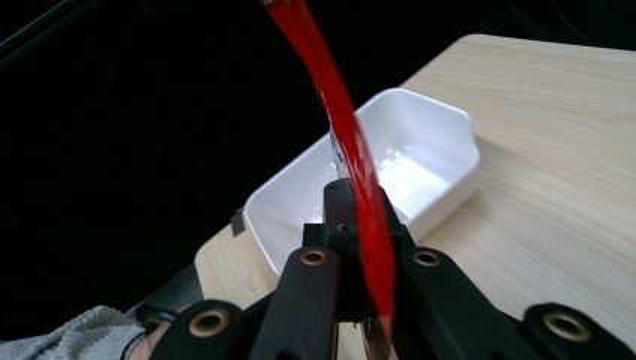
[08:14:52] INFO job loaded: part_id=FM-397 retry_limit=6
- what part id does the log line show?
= FM-397
- Distance between the spot at pixel x=578, y=242 and the spot at pixel x=560, y=260 please
Measure in mm. Digits only.
= 23
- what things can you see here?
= a black gripper, a shiny red strip-like item, a white plastic container, a light wood table and some grey fabric.
- What's the depth to the spot at pixel x=581, y=102, in mm? Digits only.
= 367
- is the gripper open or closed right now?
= looks closed on something red
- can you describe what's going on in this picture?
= a black gripper is reaching over a light wood table, with a long, shiny red item in front of it. behind that is a white plastic container, and the background is mostly dark. there's some grey fabric down in the lower left corner.
- Camera distance of the tray at x=435, y=128, in mm? Digits only.
= 373
- Give an estimate of the distance between the tray at x=435, y=128 and the spot at pixel x=278, y=308. Measure in mm. Digits only.
= 355
